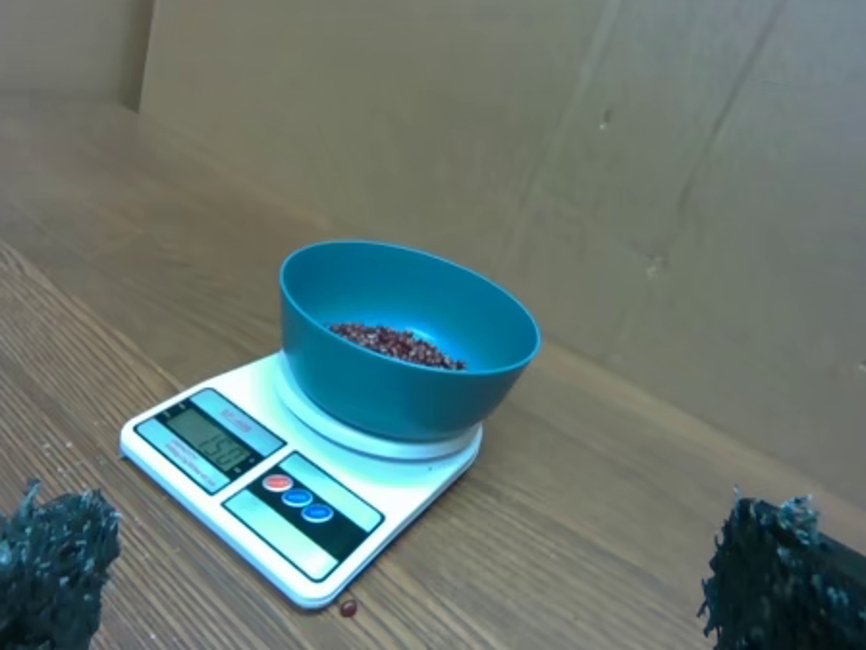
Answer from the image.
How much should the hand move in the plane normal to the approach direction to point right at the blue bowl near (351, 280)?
The gripper should go 5.3 cm left and 10.6 cm down.
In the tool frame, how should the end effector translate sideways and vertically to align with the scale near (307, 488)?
To center the scale near (307, 488) on the tool axis, the gripper moves 6.3 cm left and 16.2 cm down.
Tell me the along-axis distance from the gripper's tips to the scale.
That'd be 19.3 cm.
